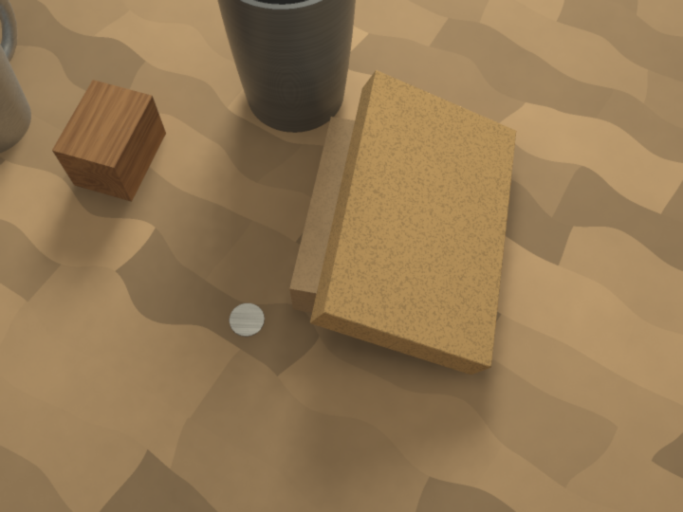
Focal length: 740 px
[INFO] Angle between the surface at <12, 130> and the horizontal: 85°
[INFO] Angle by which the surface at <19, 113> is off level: 85°
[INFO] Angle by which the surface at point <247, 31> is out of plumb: 2°
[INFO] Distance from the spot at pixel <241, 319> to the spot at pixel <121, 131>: 0.142 meters
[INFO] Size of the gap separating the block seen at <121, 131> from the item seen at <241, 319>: 0.107 meters
